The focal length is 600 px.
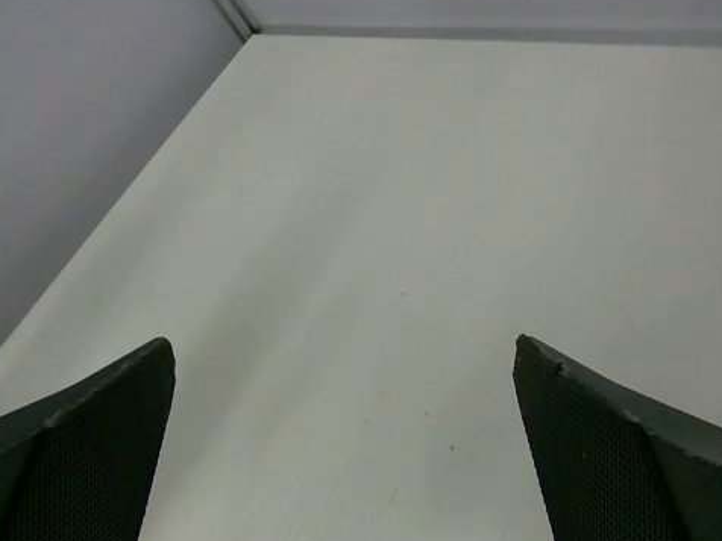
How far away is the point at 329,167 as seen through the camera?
0.573 metres

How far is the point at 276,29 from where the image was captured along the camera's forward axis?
31.68 inches

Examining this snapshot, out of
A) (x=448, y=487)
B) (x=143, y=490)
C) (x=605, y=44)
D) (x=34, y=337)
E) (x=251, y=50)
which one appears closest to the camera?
(x=143, y=490)

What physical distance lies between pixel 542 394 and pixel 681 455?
0.171ft

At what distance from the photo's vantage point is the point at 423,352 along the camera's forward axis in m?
0.415

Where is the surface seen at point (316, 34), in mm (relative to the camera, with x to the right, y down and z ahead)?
(-57, -299, 746)

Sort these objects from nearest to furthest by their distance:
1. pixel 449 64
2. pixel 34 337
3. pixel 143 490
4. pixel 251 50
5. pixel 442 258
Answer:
1. pixel 143 490
2. pixel 442 258
3. pixel 449 64
4. pixel 34 337
5. pixel 251 50

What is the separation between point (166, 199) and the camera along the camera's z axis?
26.59 inches

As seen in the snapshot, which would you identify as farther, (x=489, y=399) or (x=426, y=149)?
(x=426, y=149)

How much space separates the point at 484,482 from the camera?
0.349 meters

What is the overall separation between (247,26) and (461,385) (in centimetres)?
65.3

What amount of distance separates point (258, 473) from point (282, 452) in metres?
0.023

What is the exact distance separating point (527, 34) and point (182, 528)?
0.519m

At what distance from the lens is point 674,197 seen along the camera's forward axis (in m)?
0.394

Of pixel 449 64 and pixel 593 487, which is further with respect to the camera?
pixel 449 64

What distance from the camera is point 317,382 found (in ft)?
1.450

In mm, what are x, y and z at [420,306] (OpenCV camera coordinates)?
(44, 27, 437)

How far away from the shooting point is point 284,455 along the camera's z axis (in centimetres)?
42.1

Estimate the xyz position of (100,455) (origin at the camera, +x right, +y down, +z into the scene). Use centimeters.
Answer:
(-4.7, 3.3, 10.5)

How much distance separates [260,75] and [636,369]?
567 millimetres

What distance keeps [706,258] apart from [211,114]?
1.891 feet

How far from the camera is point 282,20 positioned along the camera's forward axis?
2.585 ft
